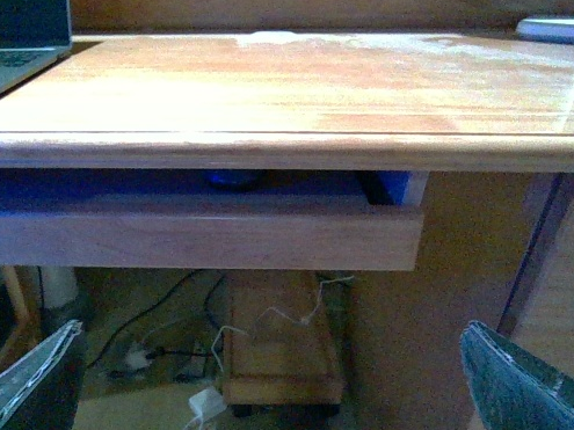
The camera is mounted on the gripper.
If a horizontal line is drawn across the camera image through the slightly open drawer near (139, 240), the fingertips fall below it.
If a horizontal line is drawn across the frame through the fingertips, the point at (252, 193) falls above it.
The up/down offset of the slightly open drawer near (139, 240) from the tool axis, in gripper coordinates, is 11.1 cm down.
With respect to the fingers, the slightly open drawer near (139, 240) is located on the left.
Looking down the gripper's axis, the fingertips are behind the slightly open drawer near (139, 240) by 22.9 cm.
